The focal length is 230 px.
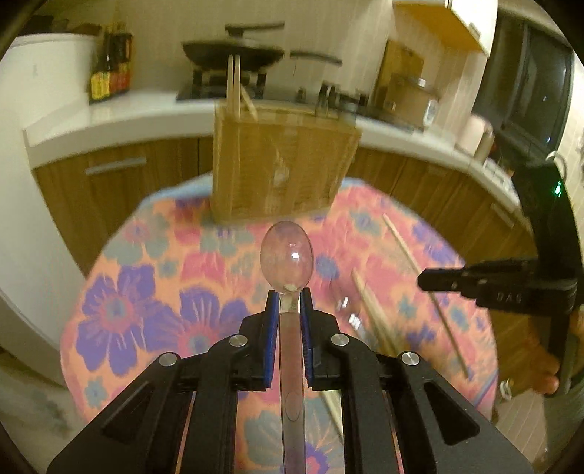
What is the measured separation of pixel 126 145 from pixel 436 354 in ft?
1.929

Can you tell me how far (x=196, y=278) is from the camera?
0.224 m

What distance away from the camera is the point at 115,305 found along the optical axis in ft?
0.563

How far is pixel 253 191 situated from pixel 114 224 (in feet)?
1.308

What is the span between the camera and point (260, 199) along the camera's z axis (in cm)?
28.2

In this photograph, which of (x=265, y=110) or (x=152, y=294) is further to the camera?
(x=265, y=110)

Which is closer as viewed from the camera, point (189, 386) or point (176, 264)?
point (189, 386)

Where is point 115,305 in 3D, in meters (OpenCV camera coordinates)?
(-0.179, 0.069, 0.171)

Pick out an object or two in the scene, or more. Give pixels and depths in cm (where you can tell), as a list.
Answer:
- white counter [123, 110]: 31.5 cm
- tan slatted utensil basket [279, 173]: 26.5 cm
- clear purple plastic spoon [286, 252]
- stove [280, 92]
- round table run wooden cabinets [116, 177]: 34.9 cm
- flowered tablecloth [142, 291]: 19.3 cm

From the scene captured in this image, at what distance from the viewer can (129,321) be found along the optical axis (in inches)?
6.56

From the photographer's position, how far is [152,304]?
0.188m

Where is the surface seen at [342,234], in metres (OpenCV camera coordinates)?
(0.074, -0.003, 0.331)

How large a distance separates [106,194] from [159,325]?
371mm

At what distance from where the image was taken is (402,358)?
2.53 inches

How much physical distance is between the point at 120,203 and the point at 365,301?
505 millimetres

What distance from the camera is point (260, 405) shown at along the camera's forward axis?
14.9 centimetres

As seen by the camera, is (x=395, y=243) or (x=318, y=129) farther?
(x=395, y=243)

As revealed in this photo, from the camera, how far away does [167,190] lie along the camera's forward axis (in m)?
0.315
